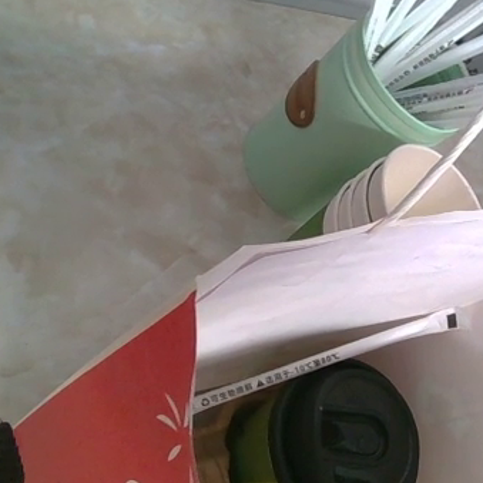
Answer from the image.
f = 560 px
Would rotating the camera to the left push the round black plastic lid further from the centre of view?
yes
If the hand sits mid-frame, which side of it, left or right, has less room to spare because of the round black plastic lid?
right
